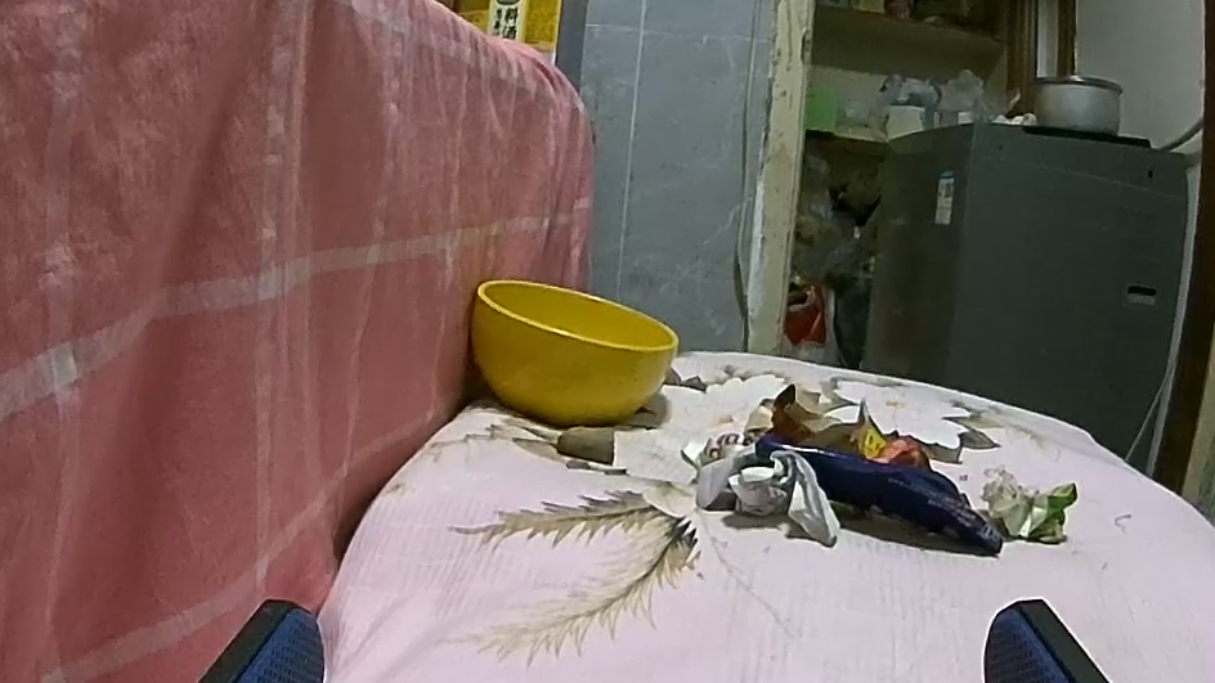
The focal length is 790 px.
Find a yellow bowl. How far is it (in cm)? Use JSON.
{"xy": [572, 349], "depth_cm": 45.8}
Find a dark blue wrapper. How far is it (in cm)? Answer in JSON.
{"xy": [900, 497], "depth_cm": 34.2}
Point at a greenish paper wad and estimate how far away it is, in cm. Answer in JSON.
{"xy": [1031, 509], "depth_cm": 35.0}
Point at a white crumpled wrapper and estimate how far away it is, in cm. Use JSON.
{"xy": [771, 490], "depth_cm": 33.3}
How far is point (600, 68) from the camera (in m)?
0.891
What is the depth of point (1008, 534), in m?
0.354
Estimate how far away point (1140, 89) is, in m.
1.411
